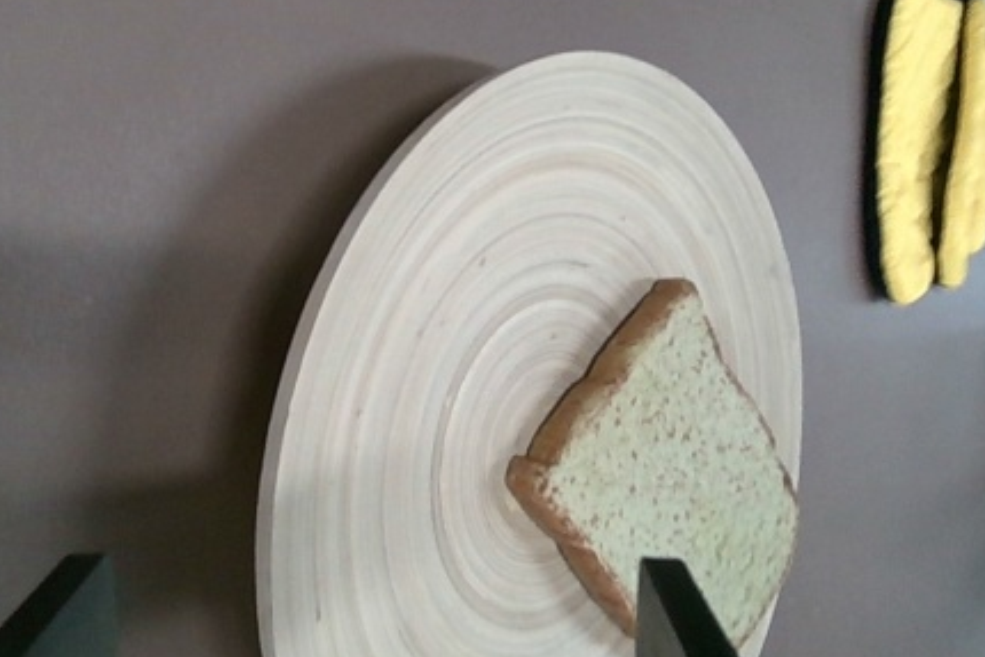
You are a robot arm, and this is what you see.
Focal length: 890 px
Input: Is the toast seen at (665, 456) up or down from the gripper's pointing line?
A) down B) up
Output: A
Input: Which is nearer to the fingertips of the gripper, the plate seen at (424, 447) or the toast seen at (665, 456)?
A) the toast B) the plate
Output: B
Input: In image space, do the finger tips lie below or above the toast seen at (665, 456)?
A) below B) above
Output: A
